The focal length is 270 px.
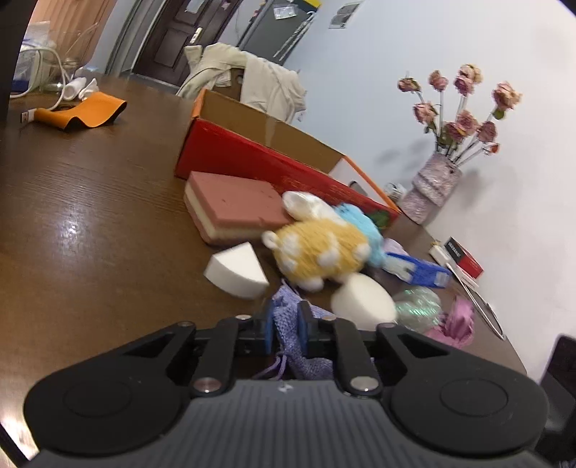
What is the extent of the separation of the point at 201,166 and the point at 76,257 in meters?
0.173

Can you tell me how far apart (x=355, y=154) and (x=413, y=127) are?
1.162 feet

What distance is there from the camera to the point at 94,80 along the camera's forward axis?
0.284 meters

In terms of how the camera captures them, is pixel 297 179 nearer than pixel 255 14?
Yes

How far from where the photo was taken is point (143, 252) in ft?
0.577

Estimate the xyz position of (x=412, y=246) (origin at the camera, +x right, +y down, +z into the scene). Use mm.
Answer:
(293, 14, 579)

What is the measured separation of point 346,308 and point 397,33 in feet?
5.537

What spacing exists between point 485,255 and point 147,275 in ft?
2.836

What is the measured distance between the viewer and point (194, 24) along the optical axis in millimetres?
3121

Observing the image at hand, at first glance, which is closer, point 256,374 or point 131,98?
point 256,374

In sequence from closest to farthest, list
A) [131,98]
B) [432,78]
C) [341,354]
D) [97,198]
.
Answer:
1. [341,354]
2. [97,198]
3. [131,98]
4. [432,78]

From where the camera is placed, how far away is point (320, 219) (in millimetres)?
254

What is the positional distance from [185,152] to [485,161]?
91.0cm

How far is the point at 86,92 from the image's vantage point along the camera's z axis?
28.3 cm

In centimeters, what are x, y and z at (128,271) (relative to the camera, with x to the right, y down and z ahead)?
(-10.5, 2.1, 15.6)

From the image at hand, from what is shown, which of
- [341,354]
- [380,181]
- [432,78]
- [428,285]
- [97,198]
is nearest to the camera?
[341,354]

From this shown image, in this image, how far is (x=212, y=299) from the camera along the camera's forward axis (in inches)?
7.12

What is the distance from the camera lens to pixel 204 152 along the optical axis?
266 millimetres

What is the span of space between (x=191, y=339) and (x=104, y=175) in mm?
211

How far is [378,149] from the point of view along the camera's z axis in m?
1.160

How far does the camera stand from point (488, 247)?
65.8 cm

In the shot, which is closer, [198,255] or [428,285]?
[198,255]

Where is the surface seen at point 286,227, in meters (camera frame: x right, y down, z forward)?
(0.000, -0.011, 0.233)
